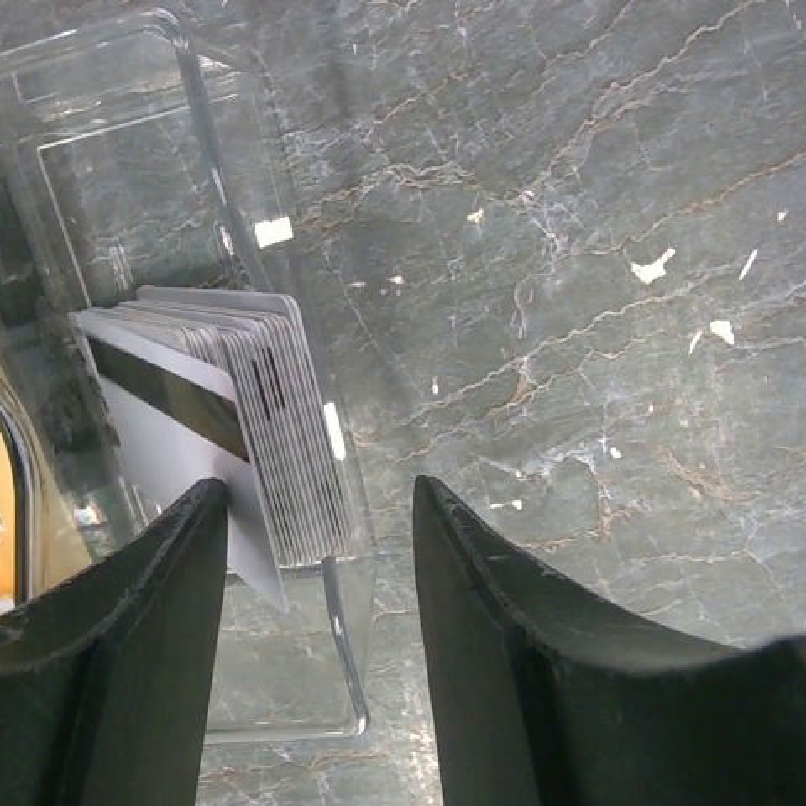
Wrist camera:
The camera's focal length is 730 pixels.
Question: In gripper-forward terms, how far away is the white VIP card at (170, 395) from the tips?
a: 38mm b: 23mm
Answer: b: 23mm

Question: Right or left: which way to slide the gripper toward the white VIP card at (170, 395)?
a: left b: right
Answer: a: left

